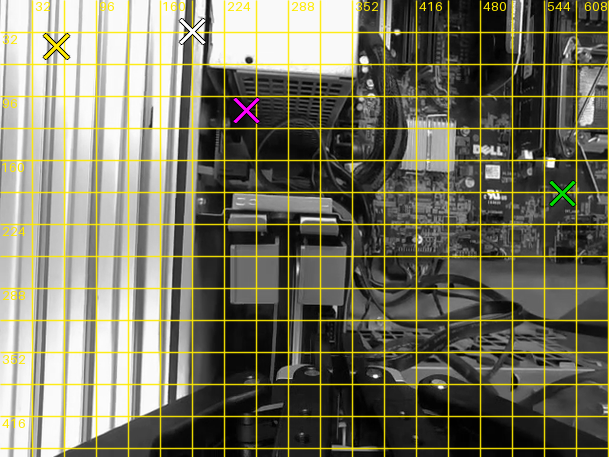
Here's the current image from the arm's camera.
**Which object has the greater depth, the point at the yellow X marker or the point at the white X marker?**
The point at the yellow X marker.

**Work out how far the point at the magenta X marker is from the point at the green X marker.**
27.8 centimetres.

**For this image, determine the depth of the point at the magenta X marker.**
20.1 centimetres.

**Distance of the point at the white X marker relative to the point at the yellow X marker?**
23.6 centimetres.

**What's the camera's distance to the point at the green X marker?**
31.7 centimetres.

